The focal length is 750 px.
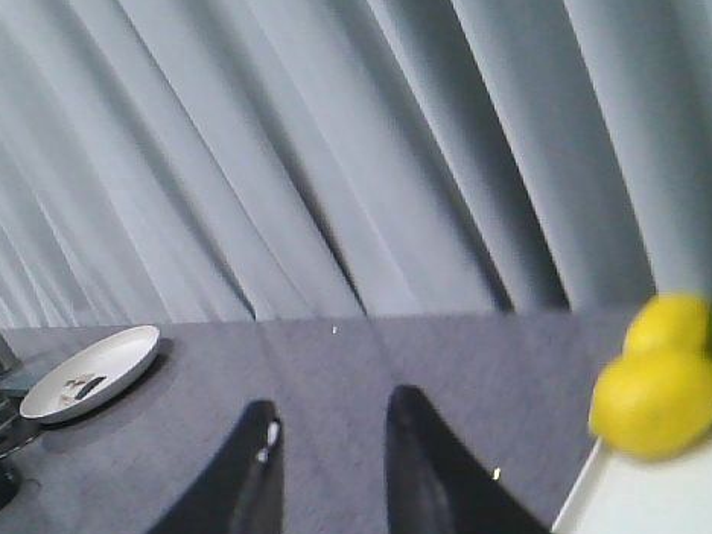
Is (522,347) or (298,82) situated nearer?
(522,347)

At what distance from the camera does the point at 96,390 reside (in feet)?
3.421

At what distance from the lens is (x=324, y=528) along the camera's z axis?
1.960ft

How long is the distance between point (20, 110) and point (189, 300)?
0.388 metres

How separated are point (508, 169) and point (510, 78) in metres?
0.107

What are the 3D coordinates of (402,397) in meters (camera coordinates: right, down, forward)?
(0.007, 0.019, 0.110)

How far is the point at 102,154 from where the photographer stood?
3.483 feet

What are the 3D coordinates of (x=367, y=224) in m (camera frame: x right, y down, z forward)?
(0.013, -0.048, 0.839)

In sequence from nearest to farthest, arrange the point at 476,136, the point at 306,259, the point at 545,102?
the point at 545,102 < the point at 476,136 < the point at 306,259

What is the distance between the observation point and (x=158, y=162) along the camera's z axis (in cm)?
99.3

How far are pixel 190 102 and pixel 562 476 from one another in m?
0.594

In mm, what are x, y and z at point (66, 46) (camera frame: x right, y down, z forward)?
(-383, -291, 973)

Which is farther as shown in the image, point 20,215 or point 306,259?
point 20,215

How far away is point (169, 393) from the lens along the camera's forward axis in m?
0.972

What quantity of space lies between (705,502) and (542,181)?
0.323 metres

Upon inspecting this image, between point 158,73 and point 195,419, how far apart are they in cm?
41.3

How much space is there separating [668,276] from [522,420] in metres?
0.188

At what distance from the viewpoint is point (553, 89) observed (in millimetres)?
664

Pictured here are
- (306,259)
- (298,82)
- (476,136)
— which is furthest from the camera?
(306,259)

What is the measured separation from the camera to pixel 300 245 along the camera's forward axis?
2.990 ft

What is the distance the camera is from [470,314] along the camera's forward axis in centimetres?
80.8

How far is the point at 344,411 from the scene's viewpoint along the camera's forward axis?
74.4 cm

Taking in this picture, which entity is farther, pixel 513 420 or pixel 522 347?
pixel 522 347
